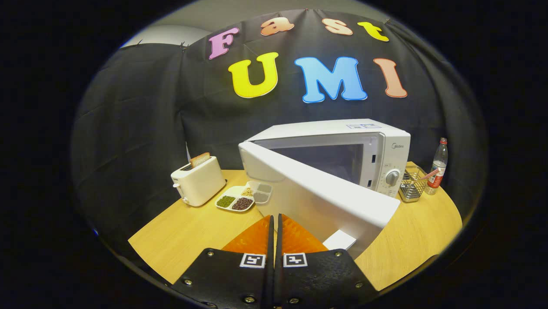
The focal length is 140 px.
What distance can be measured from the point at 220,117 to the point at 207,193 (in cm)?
50.3

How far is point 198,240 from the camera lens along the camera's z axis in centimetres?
28.9

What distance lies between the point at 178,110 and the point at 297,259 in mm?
1064

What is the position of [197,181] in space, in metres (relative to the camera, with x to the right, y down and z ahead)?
(-0.282, 0.112, 0.464)

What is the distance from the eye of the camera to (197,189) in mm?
457

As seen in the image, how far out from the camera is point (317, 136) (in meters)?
0.268

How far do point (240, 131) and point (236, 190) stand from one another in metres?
0.394

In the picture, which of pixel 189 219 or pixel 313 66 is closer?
pixel 189 219

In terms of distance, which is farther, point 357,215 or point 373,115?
point 373,115

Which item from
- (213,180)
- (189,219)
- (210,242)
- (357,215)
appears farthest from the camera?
(213,180)

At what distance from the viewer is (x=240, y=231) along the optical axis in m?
0.325

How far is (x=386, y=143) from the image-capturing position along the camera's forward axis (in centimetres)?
21.0

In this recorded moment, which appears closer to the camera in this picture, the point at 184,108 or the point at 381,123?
the point at 381,123

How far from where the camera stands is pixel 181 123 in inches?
31.80

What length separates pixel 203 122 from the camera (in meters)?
0.800

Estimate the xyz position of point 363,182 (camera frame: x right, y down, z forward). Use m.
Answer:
(0.203, 0.070, 0.273)

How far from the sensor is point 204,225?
36.0 cm

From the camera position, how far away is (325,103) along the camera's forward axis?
2.042 feet

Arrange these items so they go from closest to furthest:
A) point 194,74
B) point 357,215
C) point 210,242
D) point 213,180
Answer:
point 357,215
point 210,242
point 213,180
point 194,74

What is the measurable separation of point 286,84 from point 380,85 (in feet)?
1.635

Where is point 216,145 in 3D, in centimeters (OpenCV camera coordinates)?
(-35.7, -6.9, 82.9)

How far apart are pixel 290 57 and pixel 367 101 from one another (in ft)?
1.539
